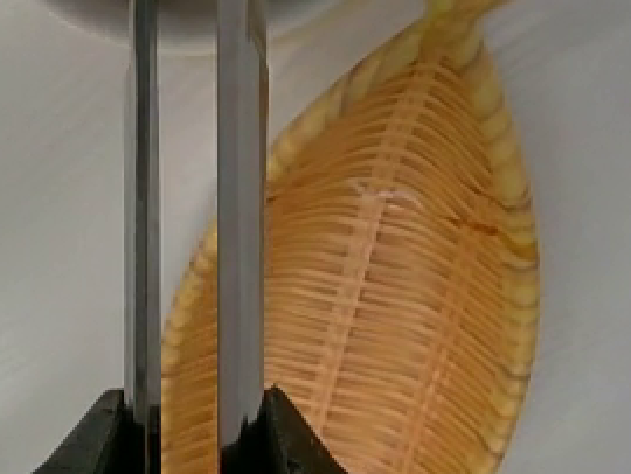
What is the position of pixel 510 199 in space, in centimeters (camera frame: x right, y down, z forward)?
(4.8, -0.9, 23.3)

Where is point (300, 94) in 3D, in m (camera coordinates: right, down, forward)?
(-0.005, -0.040, 0.260)

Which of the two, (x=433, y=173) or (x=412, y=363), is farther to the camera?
(x=412, y=363)

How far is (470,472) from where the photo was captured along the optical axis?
283 millimetres

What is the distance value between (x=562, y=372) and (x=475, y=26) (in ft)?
0.447

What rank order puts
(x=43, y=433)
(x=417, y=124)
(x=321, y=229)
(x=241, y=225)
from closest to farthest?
(x=241, y=225) → (x=417, y=124) → (x=321, y=229) → (x=43, y=433)

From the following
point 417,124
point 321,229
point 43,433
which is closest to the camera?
point 417,124

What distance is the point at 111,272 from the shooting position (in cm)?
29.2

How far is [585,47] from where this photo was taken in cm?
25.3

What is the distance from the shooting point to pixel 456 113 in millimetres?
228

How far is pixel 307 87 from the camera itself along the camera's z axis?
25.9 centimetres

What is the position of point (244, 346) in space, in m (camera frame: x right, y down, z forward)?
(-0.011, 0.016, 0.136)

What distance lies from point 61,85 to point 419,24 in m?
0.114

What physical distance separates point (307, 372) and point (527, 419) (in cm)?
7.5

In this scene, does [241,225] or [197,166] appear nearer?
[241,225]

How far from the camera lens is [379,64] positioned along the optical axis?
21.3cm

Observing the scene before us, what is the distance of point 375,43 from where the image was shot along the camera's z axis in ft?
0.825

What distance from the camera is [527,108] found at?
0.857 feet

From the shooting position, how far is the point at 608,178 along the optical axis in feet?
0.882

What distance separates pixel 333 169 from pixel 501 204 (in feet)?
0.150

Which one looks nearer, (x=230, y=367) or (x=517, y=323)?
(x=230, y=367)

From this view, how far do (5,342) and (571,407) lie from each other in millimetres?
190

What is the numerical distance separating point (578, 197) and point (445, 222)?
4.1 centimetres
